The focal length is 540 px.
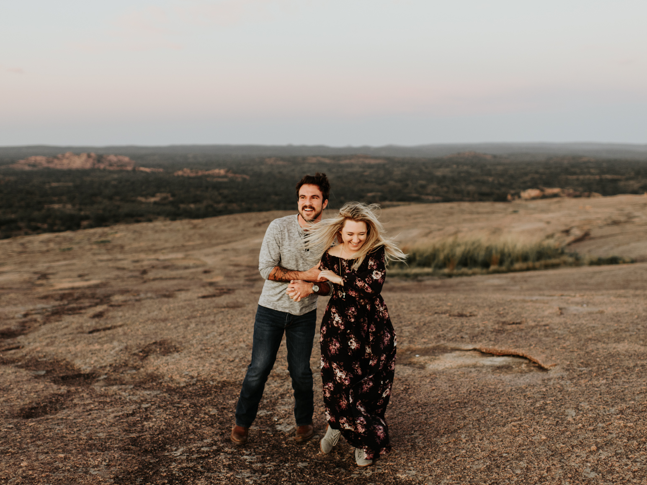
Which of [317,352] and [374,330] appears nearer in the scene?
[374,330]

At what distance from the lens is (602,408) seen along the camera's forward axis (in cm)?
346

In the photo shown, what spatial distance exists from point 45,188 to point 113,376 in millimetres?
42690

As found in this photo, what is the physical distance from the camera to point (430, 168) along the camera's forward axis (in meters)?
69.8

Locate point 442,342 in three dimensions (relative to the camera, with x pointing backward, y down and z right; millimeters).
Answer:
(-5288, 994, 1182)

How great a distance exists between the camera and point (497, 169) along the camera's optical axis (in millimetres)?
65478

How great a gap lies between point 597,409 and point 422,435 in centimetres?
117

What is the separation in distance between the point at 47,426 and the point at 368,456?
2.21 m

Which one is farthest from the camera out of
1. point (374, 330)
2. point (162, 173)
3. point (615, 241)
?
point (162, 173)

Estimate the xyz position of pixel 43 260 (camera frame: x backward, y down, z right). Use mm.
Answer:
(-15346, 513, -7953)

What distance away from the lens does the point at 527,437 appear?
3.24m

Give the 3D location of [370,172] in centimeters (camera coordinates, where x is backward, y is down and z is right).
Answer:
(-6457, -849, 568)

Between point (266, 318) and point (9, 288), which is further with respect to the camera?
point (9, 288)

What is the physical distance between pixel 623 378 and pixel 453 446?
1.60 metres

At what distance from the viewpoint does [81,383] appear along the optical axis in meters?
4.70

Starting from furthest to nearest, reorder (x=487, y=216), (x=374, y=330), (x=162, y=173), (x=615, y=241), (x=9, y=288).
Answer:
(x=162, y=173) → (x=487, y=216) → (x=615, y=241) → (x=9, y=288) → (x=374, y=330)

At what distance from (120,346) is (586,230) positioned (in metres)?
12.9

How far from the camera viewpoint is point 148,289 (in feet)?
31.3

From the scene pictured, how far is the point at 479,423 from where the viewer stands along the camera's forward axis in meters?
3.50

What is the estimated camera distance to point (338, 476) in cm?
306

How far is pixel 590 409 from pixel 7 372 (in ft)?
15.7

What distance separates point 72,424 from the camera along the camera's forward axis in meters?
3.72
